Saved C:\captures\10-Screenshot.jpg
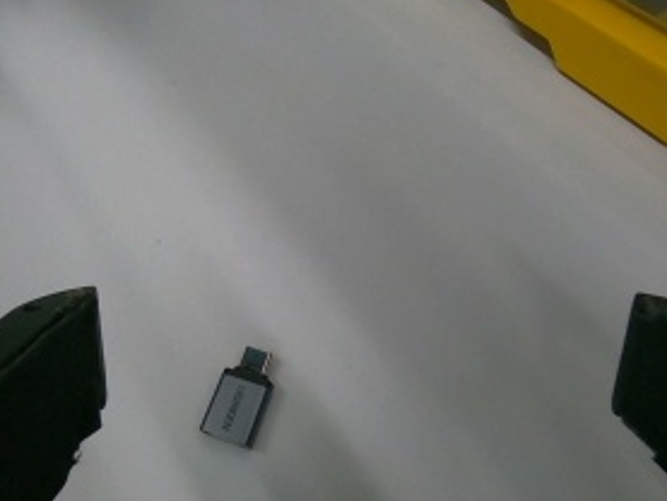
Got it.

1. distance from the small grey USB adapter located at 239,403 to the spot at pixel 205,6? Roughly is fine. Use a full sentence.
The Euclidean distance from the small grey USB adapter located at 239,403 to the spot at pixel 205,6 measures 18 cm.
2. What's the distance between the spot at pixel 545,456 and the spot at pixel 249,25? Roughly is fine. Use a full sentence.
The actual distance between the spot at pixel 545,456 and the spot at pixel 249,25 is close to 20 cm.
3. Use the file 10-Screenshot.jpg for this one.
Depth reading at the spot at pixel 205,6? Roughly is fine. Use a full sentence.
The image puts the spot at pixel 205,6 at a depth of 23 cm.
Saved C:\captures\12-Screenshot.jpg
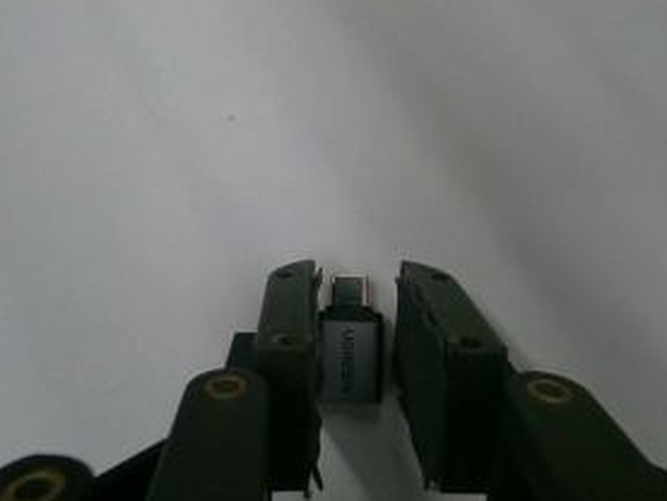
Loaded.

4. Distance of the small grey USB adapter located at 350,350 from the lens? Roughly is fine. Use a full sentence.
The small grey USB adapter located at 350,350 is at a depth of 9 cm.
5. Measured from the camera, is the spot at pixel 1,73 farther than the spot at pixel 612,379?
yes
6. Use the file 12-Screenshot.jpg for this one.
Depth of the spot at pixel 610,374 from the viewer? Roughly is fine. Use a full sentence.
Looking through the camera, the spot at pixel 610,374 is about 11 cm away.
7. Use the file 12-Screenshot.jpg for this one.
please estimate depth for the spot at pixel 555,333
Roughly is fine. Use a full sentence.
By my estimate, the spot at pixel 555,333 is 11 cm from the camera.
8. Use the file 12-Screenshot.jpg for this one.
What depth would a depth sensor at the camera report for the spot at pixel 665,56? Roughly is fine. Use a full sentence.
The camera sees the spot at pixel 665,56 at a depth of 13 cm.
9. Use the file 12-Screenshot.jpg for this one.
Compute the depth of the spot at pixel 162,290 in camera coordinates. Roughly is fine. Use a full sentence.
The image puts the spot at pixel 162,290 at a depth of 12 cm.
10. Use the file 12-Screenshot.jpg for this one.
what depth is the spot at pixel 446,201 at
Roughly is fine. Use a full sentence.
Looking through the camera, the spot at pixel 446,201 is about 12 cm away.
